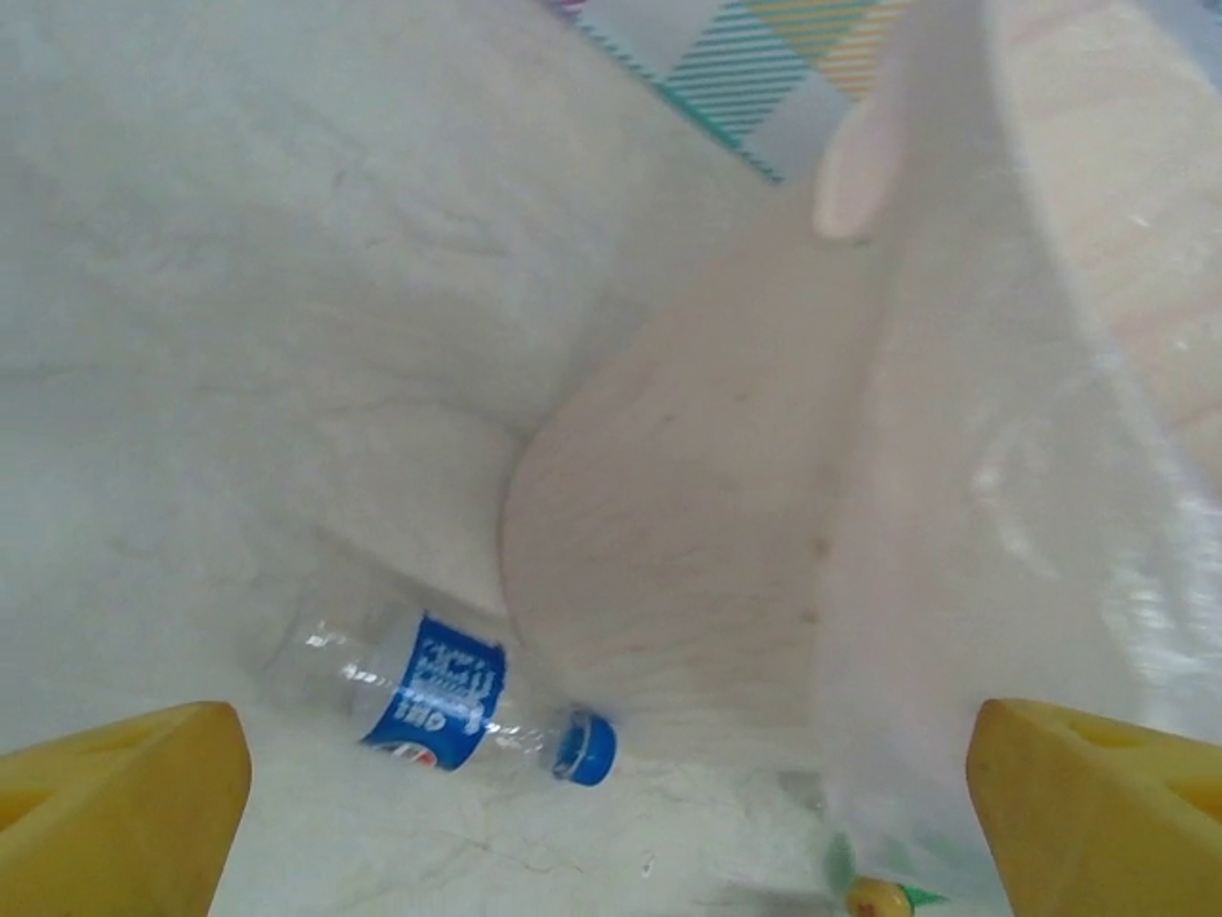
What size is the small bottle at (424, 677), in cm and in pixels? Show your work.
Real size ≈ 15.5 cm
Edges: (293, 623), (614, 757)
Size in pixels = sqrt((614 - 293)^2 + (757 - 623)^2) = 348 px
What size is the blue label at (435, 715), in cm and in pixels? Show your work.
Real size ≈ 5.2 cm
Edges: (413, 760), (473, 638)
Size in pixels = sqrt((473 - 413)^2 + (760 - 638)^2) = 136 px
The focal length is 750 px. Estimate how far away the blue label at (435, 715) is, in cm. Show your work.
Distance = focal length * real size / size in pixels = 750 * 5.2 / 136 = 28.7 cm
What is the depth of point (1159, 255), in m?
0.322
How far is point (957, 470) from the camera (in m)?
0.151
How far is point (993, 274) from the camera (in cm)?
14.9
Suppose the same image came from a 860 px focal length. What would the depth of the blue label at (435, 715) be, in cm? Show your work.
Distance = focal length * real size / size in pixels = 860 * 5.2 / 136 = 32.9 cm
